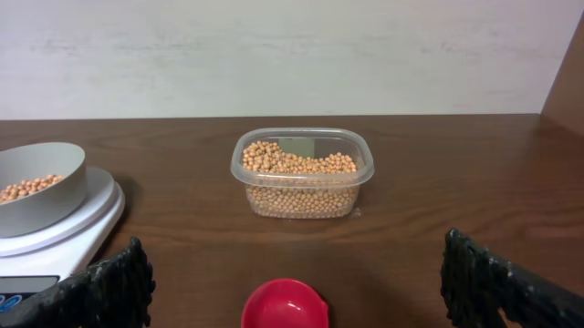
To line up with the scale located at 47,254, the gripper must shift left.
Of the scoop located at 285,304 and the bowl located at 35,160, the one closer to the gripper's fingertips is the scoop.
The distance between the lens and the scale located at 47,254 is two hundred seventy-eight millimetres.
